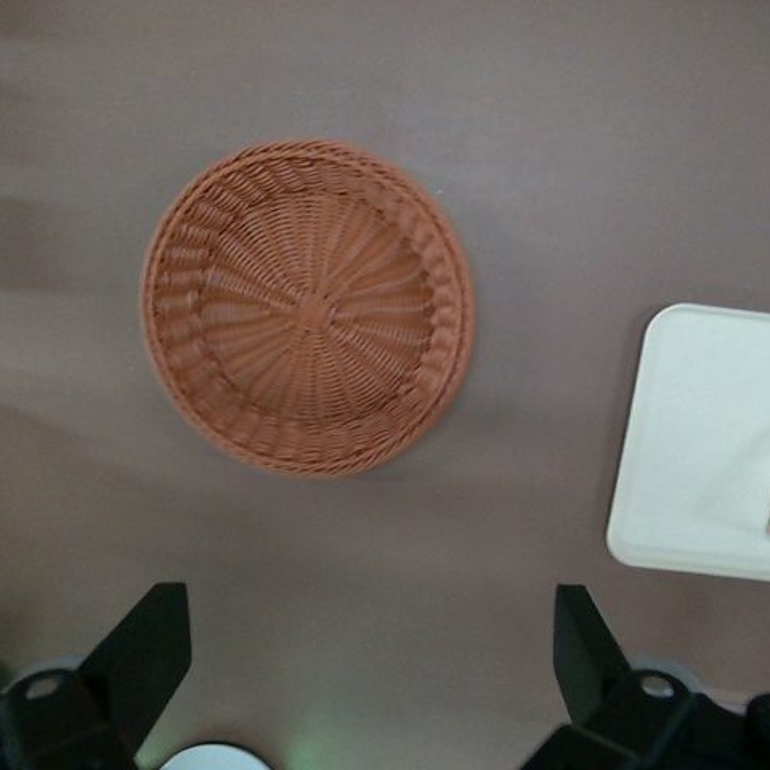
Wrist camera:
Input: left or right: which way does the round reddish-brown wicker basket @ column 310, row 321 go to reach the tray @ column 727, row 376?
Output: right
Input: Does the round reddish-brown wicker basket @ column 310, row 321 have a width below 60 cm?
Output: yes
